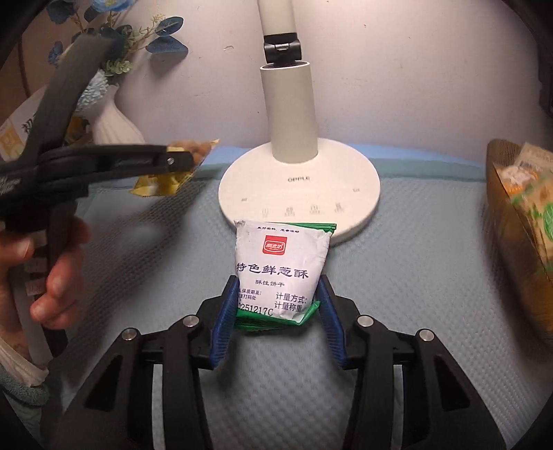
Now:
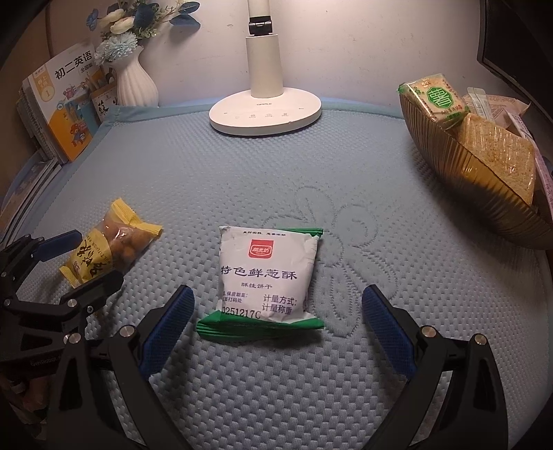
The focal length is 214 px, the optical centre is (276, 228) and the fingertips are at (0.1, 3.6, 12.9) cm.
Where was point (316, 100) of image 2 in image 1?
[372, 171]
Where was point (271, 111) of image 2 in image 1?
[316, 200]
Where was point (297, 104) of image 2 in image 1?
[347, 178]
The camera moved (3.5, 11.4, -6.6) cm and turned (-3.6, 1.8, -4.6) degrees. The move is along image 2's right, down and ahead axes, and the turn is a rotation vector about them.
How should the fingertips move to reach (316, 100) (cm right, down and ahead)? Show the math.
Same point in image 1: (372, 171)
Lens distortion: too large to triangulate
Estimated depth ≈ 25.9 cm
Right of the camera ≈ 5.6 cm
Down from the camera ≈ -17.9 cm
From the fingertips = (right, down, depth) − fingertips = (5.6, -17.9, 25.9) − (0.1, 3.6, 12.9) = (5.5, -21.5, 13.0) cm
Would the fingertips close on that exact spot? no
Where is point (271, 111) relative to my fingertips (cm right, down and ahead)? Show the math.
Same point in image 1: (316, 200)
Lens distortion: too large to triangulate
Estimated depth ≈ 24.1 cm
Right of the camera ≈ -0.6 cm
Down from the camera ≈ -14.6 cm
From the fingertips = (right, down, depth) − fingertips = (-0.6, -14.6, 24.1) − (0.1, 3.6, 12.9) = (-0.7, -18.2, 11.2) cm
Would the fingertips close on that exact spot? no
